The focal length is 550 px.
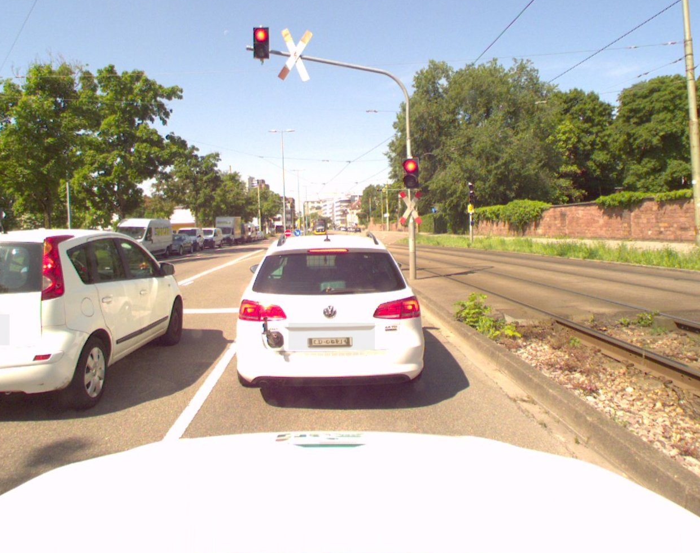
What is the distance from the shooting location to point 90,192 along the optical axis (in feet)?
112

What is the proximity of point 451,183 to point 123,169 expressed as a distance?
104ft

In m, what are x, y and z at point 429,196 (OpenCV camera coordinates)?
(8.45, -8.75, 59.60)

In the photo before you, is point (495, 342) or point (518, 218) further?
point (518, 218)

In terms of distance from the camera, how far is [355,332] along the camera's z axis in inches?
187

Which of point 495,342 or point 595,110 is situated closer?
point 495,342

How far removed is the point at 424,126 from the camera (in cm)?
5599

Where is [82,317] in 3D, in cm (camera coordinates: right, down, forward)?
(-225, 34, 449)

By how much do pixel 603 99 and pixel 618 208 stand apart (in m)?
58.7

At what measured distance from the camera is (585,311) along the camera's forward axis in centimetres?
845

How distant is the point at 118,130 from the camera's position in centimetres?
3218

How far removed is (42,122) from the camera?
23548mm

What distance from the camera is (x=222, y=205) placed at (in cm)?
6383

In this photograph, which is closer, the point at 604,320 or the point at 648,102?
the point at 604,320

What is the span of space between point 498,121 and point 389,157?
49.8 ft

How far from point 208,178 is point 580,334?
51050mm

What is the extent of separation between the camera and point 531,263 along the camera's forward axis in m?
17.9

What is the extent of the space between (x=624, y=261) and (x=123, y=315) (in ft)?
48.0

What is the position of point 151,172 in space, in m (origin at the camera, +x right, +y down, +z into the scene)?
(-14.46, -7.40, 38.10)

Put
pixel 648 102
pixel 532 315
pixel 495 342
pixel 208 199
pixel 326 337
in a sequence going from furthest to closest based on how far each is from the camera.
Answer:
pixel 648 102 > pixel 208 199 > pixel 532 315 > pixel 495 342 > pixel 326 337

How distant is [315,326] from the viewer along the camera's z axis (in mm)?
4622

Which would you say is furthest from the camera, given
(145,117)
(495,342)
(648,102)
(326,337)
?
(648,102)

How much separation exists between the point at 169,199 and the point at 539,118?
3902cm
